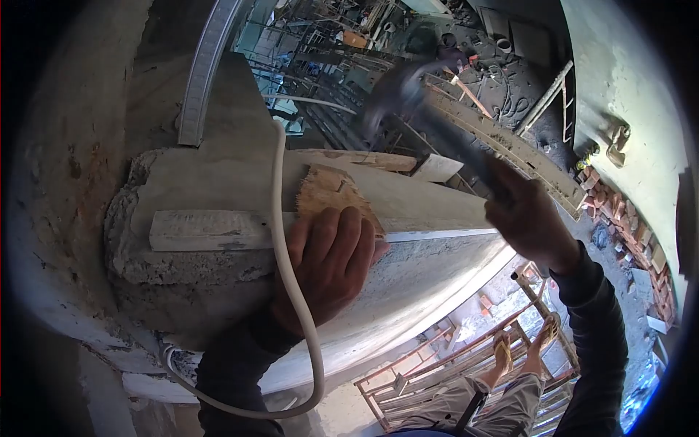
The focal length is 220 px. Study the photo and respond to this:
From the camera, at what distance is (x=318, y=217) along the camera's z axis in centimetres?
19.0

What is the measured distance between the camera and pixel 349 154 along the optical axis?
1.908 feet

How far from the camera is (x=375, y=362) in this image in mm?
2513

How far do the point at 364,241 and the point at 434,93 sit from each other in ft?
4.273

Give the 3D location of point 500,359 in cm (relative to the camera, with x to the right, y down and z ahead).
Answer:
(72.7, 66.9, 76.4)

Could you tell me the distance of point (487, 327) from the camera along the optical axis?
2.307 m

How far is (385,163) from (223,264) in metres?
0.608

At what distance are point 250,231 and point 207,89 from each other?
0.697ft

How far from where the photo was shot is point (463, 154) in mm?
199

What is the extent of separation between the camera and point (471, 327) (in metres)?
2.496

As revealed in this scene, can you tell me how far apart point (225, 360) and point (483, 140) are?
49.90 inches

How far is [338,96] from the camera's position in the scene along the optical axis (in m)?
2.084

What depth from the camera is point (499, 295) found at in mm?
2264

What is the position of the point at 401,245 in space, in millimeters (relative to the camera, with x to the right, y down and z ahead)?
(67, 31, 301)

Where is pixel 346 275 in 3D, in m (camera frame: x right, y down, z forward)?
(-0.005, 0.044, 0.186)

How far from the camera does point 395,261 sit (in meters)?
0.332

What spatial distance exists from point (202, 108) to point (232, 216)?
0.609 feet
